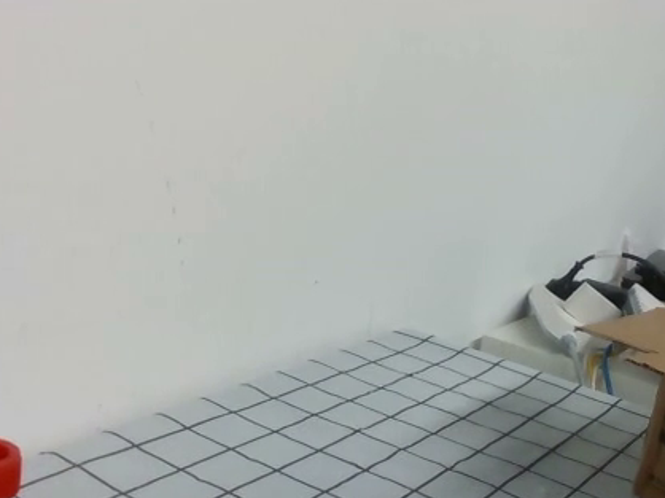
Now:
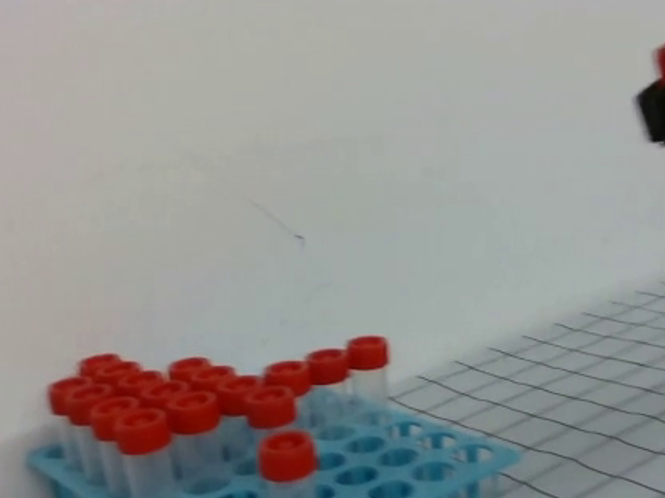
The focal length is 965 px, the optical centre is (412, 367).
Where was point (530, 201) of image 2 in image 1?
[241, 226]
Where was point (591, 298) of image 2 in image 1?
[291, 353]
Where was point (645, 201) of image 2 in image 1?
[367, 245]
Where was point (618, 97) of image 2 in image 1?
[359, 118]
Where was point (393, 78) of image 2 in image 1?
[80, 23]
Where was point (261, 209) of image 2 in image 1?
out of view
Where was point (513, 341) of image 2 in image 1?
[192, 404]
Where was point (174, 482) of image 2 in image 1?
out of view
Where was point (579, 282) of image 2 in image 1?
[282, 333]
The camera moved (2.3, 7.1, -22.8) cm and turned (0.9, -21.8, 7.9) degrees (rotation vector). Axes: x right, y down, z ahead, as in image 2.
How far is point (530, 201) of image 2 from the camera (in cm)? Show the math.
In image 1: (241, 226)
Lens distortion: small
With the camera's turn undone = (241, 226) rotated by (-0.9, 21.8, -7.9) degrees = (595, 241)
Disparity in x = 595 − 530 = 65 px
Pixels from centre = 595 − 412 = 183 px
Depth = (focal length × move right − pixels from centre × move ahead) ÷ disparity = (965 × 2.3 − 183 × (-22.8)) ÷ 65 = (2219.5 − (-4172.4)) ÷ 65 = 6391.9 ÷ 65 = 98.3 cm
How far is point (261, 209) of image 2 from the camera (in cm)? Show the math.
In image 1: out of view, so can't triangulate
Depth by eye ≈ 76.1 cm
